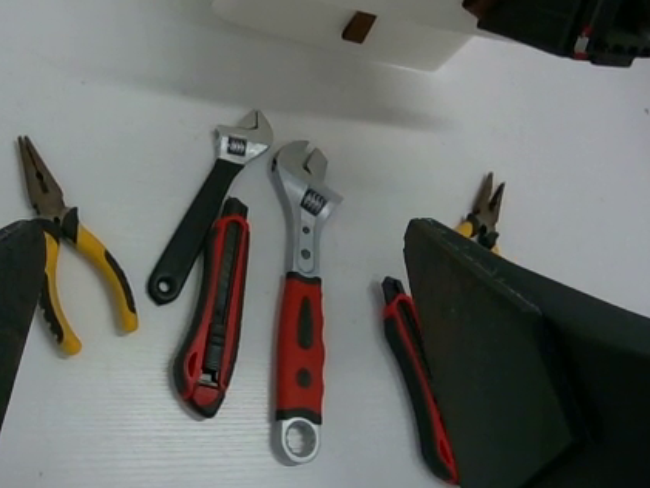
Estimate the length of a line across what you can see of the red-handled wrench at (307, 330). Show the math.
Real size ≈ 24.8 cm
Opposite edges: (306, 142), (308, 460)
Apparent size = √((308 - 306)² + (460 - 142)²) = 318 px
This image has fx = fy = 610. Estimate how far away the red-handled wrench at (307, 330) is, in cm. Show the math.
Depth = focal length · real size / apparent size = 610 · 24.8 / 318 = 47.6 cm
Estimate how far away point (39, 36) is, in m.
0.492
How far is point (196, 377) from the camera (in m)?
0.395
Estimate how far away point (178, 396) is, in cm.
40.0
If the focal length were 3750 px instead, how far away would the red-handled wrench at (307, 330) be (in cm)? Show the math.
Depth = focal length · real size / apparent size = 3750 · 24.8 / 318 = 292.5 cm
